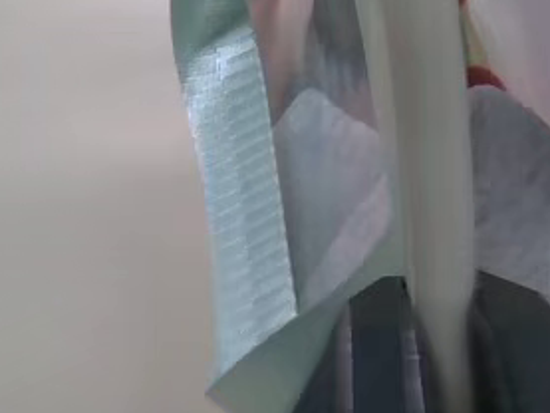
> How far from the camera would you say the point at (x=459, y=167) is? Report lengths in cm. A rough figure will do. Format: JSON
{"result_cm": 9}
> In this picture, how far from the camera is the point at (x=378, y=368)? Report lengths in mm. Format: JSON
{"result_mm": 69}
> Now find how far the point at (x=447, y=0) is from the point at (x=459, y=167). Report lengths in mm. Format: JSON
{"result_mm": 23}
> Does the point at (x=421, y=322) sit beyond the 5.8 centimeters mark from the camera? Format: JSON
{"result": true}
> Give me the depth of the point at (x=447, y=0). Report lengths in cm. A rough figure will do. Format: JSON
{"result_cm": 10}
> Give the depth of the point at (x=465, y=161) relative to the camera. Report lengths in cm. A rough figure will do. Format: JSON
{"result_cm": 9}
